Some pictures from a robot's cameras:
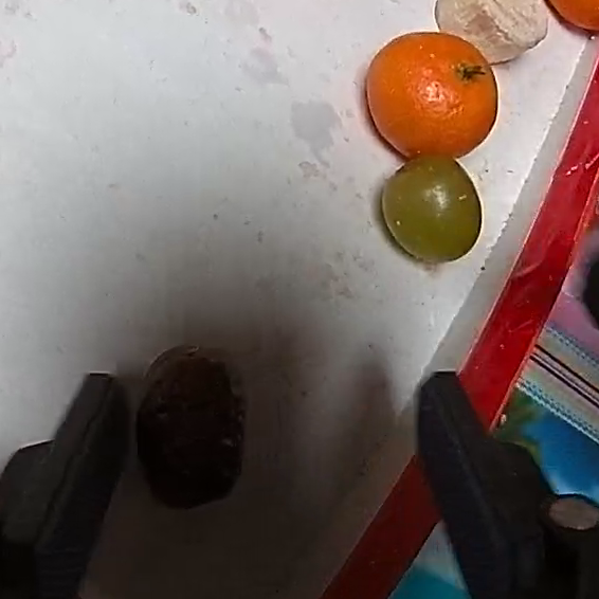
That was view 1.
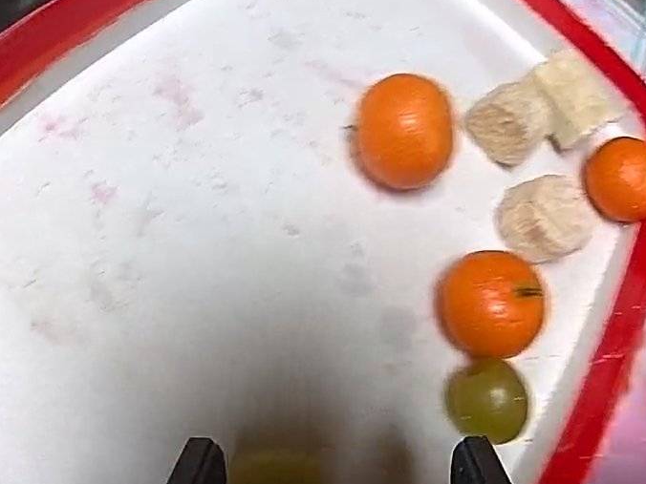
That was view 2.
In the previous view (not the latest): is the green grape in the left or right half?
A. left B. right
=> B
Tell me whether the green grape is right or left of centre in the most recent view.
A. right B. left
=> A
